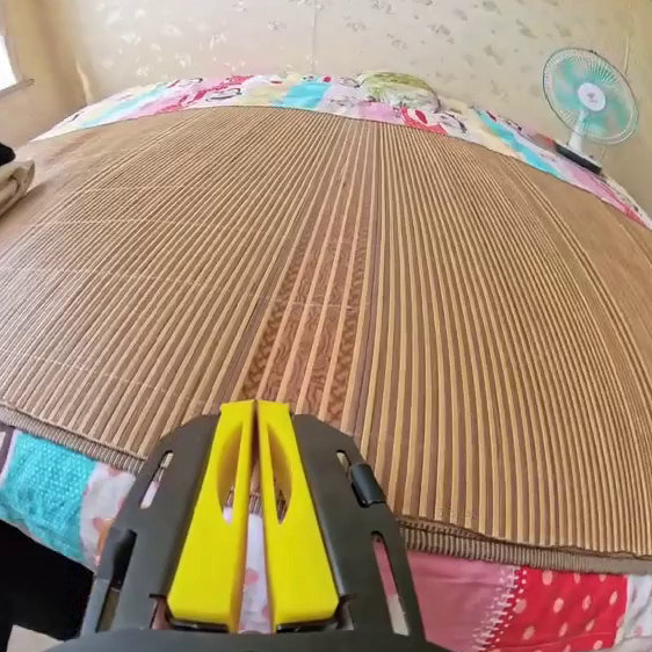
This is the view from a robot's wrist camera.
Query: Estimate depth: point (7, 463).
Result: Roughly 130mm.
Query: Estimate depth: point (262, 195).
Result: Roughly 388mm.
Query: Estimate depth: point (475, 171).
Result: Roughly 596mm.
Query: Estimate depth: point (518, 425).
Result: Roughly 202mm.
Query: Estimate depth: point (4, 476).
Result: Roughly 126mm.
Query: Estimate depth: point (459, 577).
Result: Roughly 130mm.
